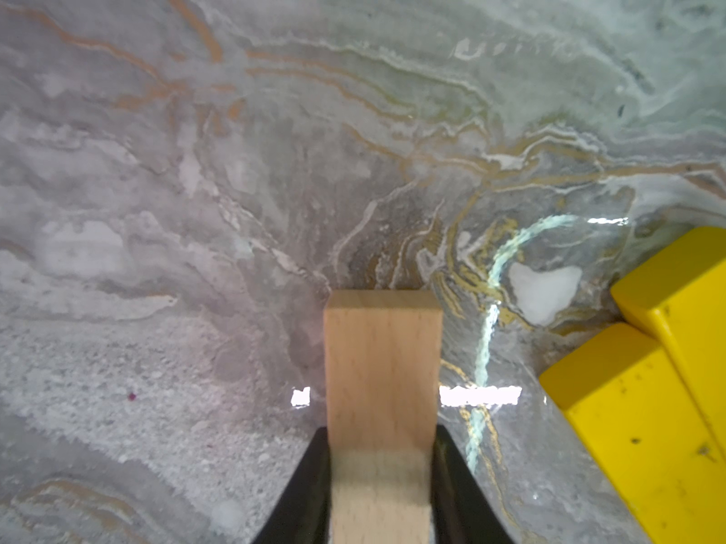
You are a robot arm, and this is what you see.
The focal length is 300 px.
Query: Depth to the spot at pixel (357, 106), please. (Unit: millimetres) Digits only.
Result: 76
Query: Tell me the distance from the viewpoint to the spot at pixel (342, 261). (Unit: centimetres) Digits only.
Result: 9
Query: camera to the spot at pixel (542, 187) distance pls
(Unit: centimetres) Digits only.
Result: 8
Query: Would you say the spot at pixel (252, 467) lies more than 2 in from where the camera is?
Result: Yes.
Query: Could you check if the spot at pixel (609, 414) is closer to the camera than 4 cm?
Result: No.
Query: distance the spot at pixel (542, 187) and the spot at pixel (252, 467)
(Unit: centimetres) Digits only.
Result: 12
